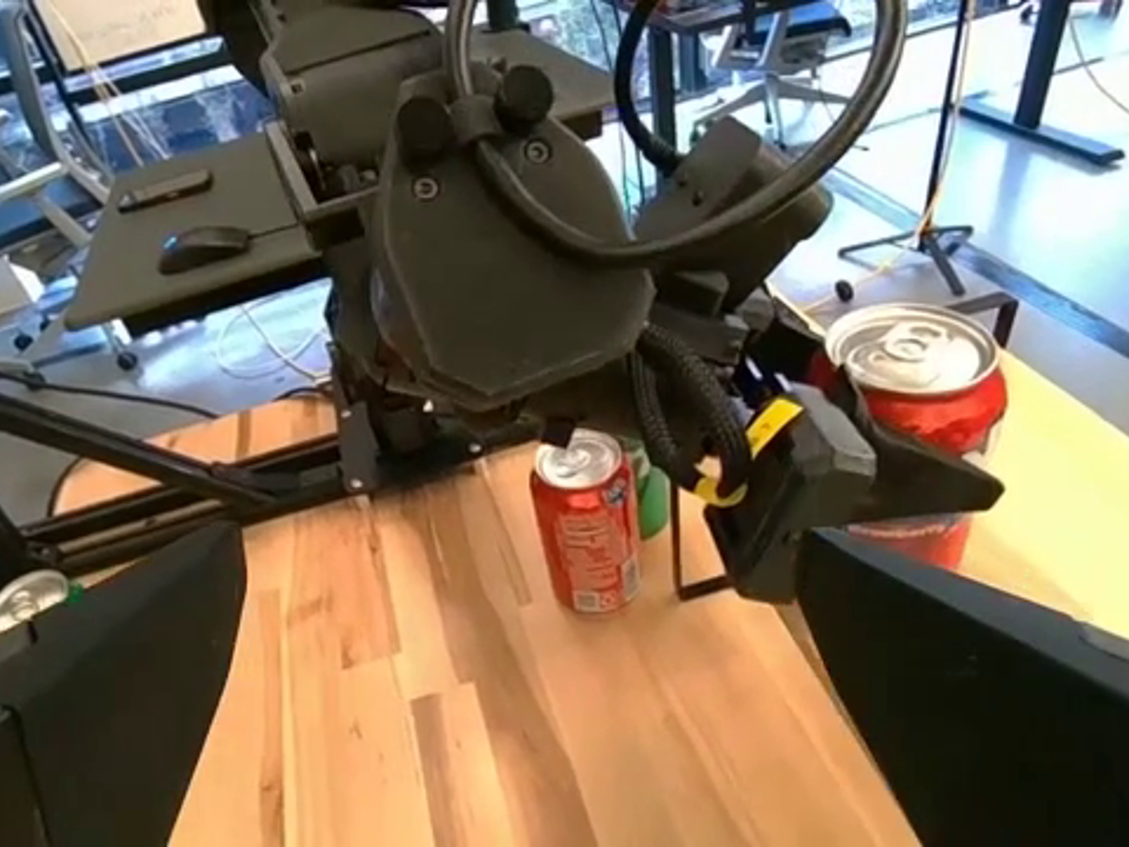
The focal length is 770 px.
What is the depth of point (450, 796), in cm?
45.0
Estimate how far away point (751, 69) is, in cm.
285.8
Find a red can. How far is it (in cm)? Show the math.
Pixel: (582, 471)
Edges: (540, 529), (635, 513)
Apparent size = sqrt((635 - 540)^2 + (529 - 513)^2) = 96 px
True size: about 6.0 cm
Distance = focal length * true size / apparent size = 770 * 6.0 / 96 = 48.1 cm
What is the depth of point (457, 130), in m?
0.173
